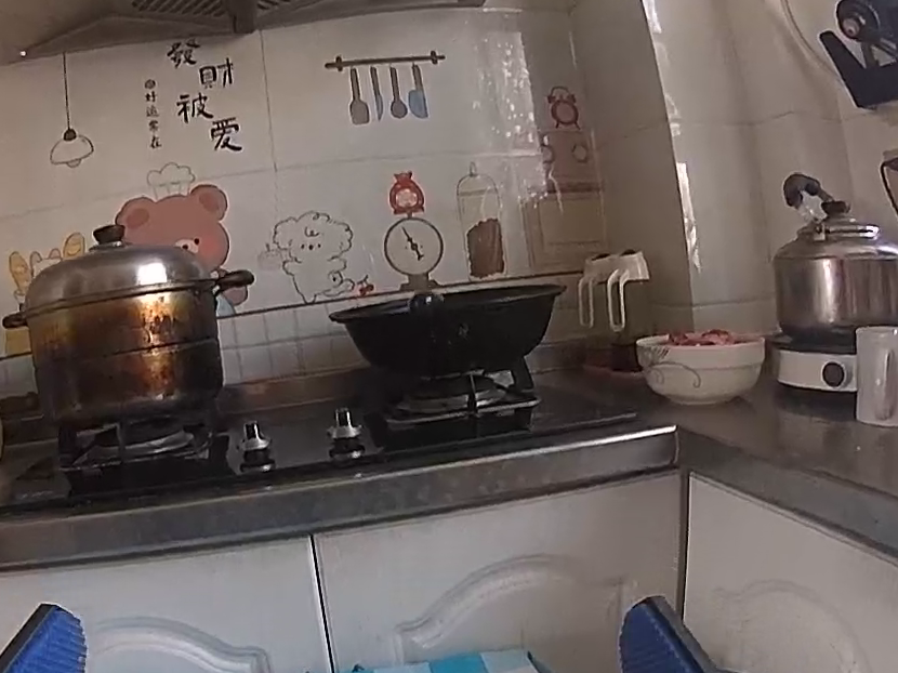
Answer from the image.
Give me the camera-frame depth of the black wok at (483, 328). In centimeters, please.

~78.2 cm.

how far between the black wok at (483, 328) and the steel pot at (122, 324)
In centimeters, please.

~42.5 cm.

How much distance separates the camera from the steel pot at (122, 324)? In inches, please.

~29.0 in.

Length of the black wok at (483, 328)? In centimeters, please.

~25.1 cm.

